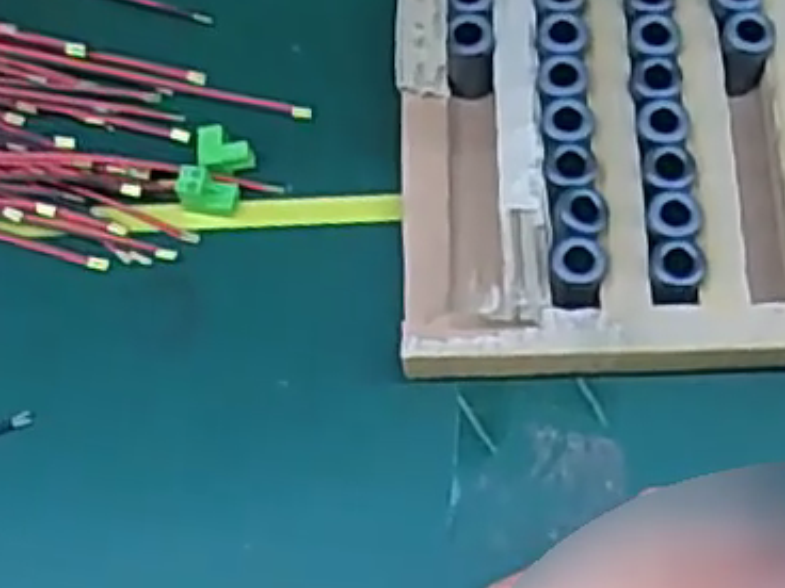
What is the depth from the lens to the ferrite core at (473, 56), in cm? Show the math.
Opposite edges: (470, 14), (470, 99)
Real size parallel to the image plane ≈ 3.0 cm
Apparent size = 99 − 14 = 85 px
Focal length ≈ 1220 px
Distance from the camera = focal length × real size ÷ apparent size = 1220 × 3.0 ÷ 85 = 43.1 cm
